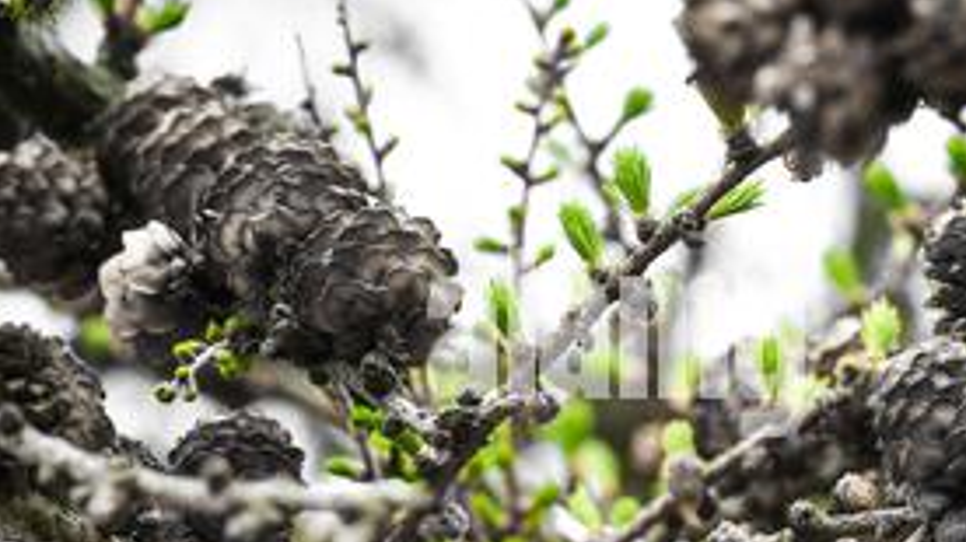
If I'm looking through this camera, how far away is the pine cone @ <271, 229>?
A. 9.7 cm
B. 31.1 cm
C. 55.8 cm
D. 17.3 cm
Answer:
B
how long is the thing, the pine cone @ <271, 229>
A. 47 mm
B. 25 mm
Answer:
A
